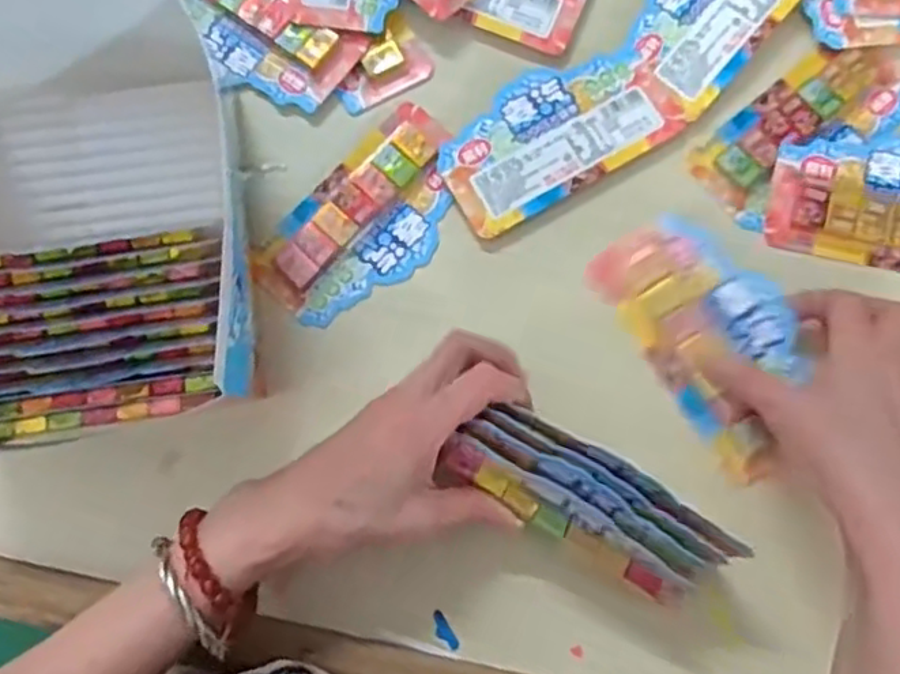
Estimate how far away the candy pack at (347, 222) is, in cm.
46.5
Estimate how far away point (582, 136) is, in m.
0.47
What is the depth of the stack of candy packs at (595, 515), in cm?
37.5
